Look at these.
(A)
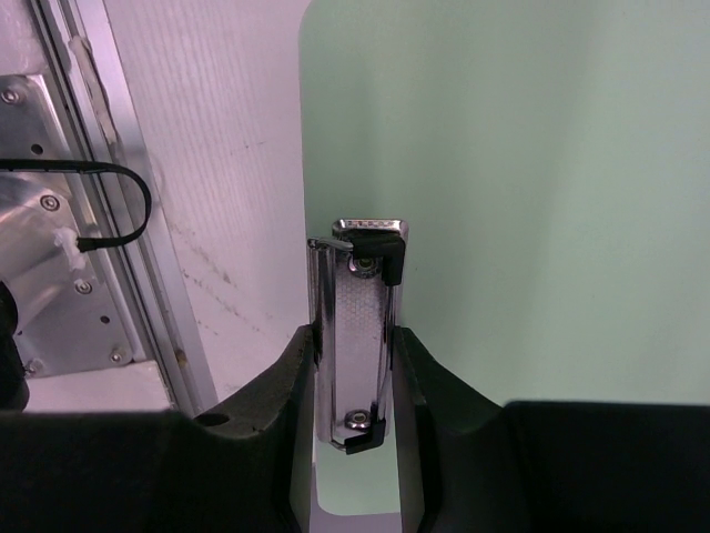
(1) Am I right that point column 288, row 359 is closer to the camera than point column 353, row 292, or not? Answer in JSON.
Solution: {"estimate": true}
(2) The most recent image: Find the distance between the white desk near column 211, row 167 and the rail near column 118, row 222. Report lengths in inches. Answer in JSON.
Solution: {"estimate_in": 3.3}
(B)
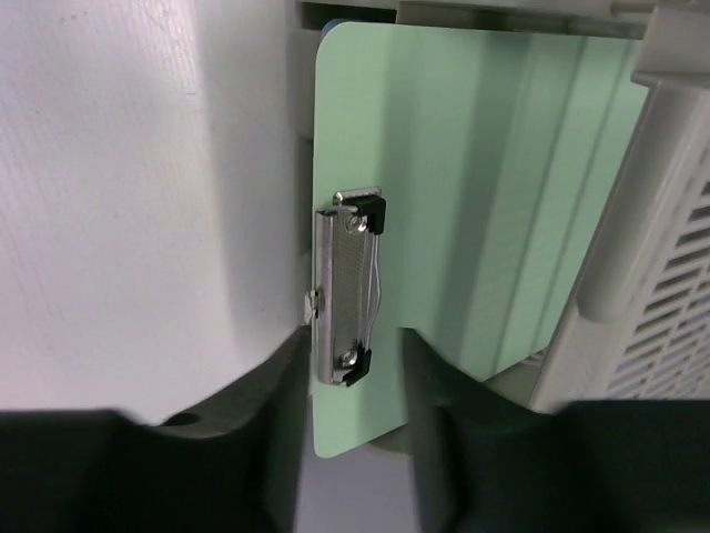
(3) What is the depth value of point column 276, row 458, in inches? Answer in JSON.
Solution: {"estimate_in": 3.2}
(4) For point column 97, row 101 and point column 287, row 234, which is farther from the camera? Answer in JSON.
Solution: {"estimate": "point column 287, row 234"}
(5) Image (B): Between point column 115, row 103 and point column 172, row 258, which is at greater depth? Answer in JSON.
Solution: {"estimate": "point column 172, row 258"}
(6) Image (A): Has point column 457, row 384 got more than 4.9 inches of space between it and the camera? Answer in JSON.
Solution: {"estimate": false}
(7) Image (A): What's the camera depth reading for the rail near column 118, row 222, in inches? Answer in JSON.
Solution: {"estimate_in": 12.1}
